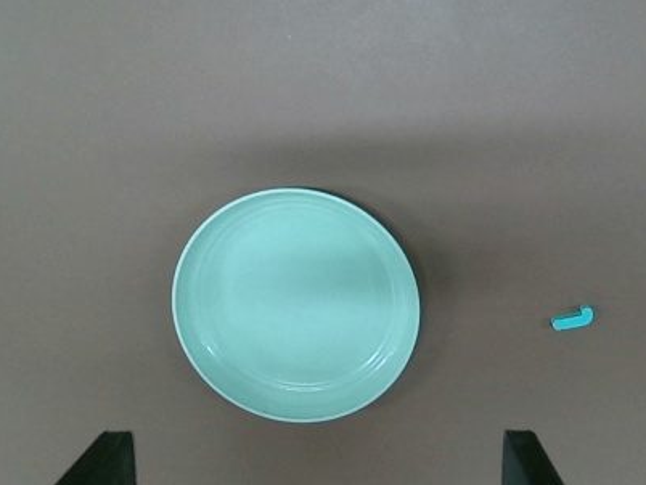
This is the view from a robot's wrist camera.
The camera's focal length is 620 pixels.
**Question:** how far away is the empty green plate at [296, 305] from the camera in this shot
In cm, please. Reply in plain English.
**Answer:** In camera coordinates, the empty green plate at [296, 305] has a depth of 52.2cm.

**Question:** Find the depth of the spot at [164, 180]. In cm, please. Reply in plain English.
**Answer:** The distance from the camera to the spot at [164, 180] is 51.4cm.

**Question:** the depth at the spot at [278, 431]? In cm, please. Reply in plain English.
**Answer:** The spot at [278, 431] is at a depth of 56.3cm.

